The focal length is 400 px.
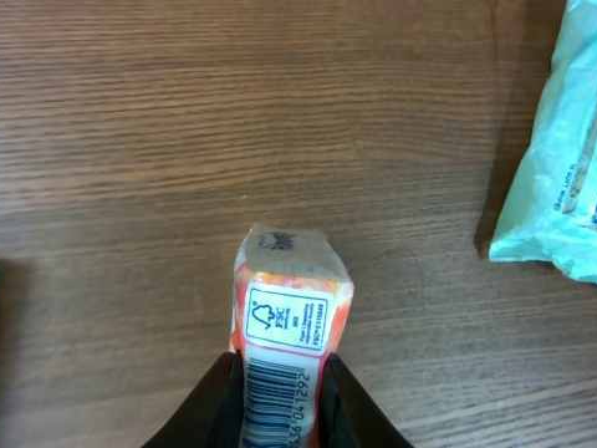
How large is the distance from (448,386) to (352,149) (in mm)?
122

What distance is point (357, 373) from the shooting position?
187mm

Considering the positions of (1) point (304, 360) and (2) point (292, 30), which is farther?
(2) point (292, 30)

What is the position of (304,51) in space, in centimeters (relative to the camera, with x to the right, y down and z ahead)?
(0.2, -7.7, 18.1)

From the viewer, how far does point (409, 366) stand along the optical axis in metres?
0.19

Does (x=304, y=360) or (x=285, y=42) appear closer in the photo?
(x=304, y=360)

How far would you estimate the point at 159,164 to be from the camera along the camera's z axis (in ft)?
0.55

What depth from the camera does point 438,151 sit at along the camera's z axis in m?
0.20

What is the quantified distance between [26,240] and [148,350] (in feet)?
0.22

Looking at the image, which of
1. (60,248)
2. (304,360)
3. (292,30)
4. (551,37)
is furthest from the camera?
(551,37)

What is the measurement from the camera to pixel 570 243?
0.617 feet

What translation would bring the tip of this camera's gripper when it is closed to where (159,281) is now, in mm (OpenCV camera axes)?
(-54, -10, 73)

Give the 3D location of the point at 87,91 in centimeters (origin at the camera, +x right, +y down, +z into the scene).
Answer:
(-8.7, -5.4, 16.1)

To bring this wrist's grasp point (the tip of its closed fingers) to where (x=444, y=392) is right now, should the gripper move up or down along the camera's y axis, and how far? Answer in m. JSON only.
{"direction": "down", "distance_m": 0.046}

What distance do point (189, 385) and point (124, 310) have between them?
42 millimetres

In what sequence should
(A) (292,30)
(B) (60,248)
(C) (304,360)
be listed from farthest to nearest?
1. (A) (292,30)
2. (B) (60,248)
3. (C) (304,360)

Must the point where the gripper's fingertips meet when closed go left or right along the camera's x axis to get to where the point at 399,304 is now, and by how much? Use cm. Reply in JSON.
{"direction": "right", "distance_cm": 5.2}

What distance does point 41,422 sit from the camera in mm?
158

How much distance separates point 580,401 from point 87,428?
238mm

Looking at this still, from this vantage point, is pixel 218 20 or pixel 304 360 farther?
pixel 218 20

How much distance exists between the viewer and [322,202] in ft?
0.60

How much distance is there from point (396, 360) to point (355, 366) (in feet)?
0.07

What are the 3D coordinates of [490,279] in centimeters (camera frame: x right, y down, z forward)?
(9.4, 2.7, 20.1)

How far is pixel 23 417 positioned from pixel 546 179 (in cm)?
24.5

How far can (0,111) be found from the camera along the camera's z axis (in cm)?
15.4

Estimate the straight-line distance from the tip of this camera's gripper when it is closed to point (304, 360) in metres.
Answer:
0.01

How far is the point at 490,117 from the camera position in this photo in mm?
201
